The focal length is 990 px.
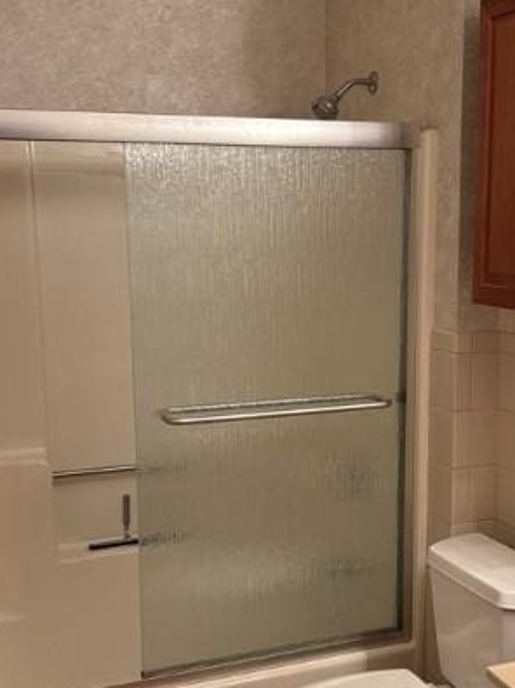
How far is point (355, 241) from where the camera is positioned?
2704 millimetres

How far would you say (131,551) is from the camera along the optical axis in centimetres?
289

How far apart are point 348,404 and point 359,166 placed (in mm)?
652

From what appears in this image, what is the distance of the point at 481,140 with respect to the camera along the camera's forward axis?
2.36m

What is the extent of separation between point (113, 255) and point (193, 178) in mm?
378

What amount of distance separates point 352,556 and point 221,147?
3.92ft

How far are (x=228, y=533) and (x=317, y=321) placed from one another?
0.62 metres

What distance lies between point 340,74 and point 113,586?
1716mm

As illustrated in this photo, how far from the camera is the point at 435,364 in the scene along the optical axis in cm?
270

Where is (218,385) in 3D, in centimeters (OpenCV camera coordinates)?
(-10, 11, 262)

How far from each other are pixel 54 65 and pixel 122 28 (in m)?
0.23

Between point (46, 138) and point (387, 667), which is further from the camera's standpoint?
point (387, 667)

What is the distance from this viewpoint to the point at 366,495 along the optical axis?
9.21 ft

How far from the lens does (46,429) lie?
286 centimetres

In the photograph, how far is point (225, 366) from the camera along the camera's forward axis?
2612mm

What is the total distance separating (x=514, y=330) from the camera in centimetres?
256

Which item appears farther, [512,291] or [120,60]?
[120,60]

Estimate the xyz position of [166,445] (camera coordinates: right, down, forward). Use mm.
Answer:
(-234, 262, 2592)

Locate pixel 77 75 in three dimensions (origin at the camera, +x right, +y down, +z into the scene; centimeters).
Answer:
(-52, -79, 302)

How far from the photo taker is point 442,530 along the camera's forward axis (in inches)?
107

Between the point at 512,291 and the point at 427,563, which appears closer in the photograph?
the point at 512,291
